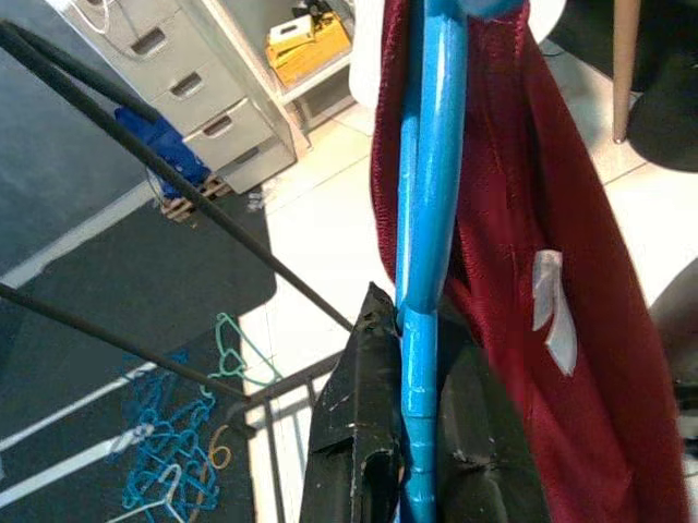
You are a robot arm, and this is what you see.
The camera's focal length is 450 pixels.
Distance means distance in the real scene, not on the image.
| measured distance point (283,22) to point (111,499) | 165.1 centimeters |
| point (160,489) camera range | 105.4 centimeters |
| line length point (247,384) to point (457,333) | 112.4 centimeters |
